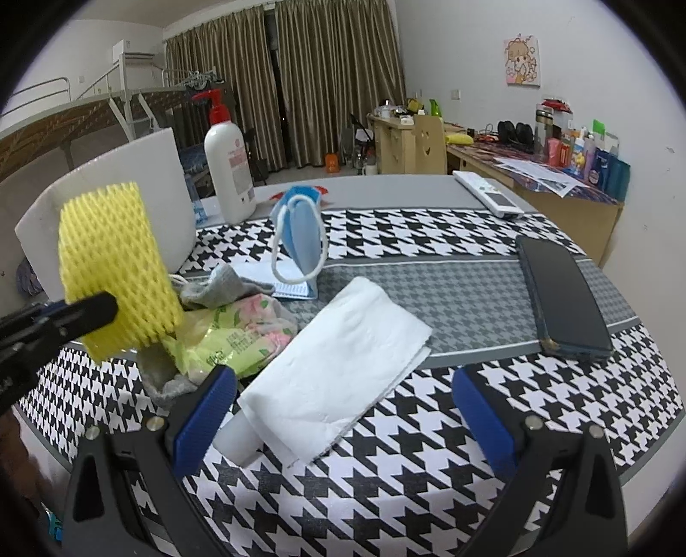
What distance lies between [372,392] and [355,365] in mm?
19

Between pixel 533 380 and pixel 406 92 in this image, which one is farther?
pixel 406 92

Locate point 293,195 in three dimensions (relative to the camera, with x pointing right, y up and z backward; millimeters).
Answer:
(-32, 61, -156)

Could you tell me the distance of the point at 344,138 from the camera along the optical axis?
9.727ft

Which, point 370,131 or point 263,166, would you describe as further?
point 263,166

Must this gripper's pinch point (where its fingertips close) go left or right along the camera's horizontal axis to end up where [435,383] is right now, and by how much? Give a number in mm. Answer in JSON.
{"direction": "right", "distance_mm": 54}

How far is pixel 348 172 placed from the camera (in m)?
2.991

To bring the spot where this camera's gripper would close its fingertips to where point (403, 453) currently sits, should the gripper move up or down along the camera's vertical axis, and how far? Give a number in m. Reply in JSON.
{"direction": "down", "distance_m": 0.047}

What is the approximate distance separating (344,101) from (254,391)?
12.557ft

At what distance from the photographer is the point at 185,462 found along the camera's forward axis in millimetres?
58

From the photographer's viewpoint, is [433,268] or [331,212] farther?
[331,212]

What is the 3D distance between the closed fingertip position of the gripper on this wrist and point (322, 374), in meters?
0.018

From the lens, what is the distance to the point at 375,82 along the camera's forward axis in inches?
106.65

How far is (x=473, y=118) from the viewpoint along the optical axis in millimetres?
1409

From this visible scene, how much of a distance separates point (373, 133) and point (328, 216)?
2.999 m

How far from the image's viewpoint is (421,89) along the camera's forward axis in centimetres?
219.7

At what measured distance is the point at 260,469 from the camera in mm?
112

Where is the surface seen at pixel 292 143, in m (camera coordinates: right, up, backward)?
(-0.732, 2.117, -3.261)

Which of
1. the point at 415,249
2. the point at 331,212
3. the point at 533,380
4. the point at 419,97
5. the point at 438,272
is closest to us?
the point at 533,380

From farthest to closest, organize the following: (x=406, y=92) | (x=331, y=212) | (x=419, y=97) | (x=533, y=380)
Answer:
(x=406, y=92) → (x=419, y=97) → (x=331, y=212) → (x=533, y=380)

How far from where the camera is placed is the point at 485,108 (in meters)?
1.210

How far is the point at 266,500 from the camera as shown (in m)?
0.098

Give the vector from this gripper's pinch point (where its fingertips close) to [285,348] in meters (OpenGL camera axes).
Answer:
(-0.036, 0.003, -0.021)

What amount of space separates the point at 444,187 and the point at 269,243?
30.4cm

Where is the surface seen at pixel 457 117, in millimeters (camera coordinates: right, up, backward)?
(923, 1420, -1644)

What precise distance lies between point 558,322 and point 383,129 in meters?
2.643
